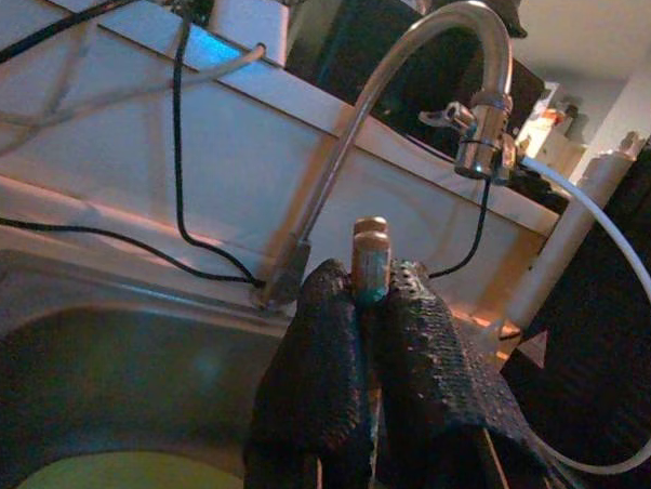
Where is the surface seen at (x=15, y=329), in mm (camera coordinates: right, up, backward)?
(-215, -59, -303)

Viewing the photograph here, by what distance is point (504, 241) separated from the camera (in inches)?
24.70

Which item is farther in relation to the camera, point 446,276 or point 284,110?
point 446,276

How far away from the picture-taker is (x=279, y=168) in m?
0.474

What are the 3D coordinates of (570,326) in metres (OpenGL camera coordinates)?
(0.271, -0.090, -0.484)

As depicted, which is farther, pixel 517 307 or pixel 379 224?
pixel 517 307

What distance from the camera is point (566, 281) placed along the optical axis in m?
0.504

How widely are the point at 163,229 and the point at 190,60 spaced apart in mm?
170

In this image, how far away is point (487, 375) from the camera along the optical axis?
0.065 meters

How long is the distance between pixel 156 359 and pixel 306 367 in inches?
15.04

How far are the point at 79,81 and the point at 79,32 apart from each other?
0.126ft

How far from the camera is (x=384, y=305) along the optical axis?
3.20 inches

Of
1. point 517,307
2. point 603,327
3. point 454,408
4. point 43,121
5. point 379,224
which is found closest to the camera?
point 454,408

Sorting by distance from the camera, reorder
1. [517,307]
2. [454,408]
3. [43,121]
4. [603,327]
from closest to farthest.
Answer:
[454,408]
[43,121]
[603,327]
[517,307]

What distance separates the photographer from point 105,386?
0.384m

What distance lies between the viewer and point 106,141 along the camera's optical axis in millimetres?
404

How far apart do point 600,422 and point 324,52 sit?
48.8cm

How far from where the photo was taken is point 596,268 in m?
0.478

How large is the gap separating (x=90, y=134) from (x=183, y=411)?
27.8 cm

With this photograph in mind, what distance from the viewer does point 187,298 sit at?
16.89 inches

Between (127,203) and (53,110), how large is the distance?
0.340 feet

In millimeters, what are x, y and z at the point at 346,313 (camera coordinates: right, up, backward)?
(4, -12, -77)

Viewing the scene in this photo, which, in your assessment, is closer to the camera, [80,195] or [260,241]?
[80,195]
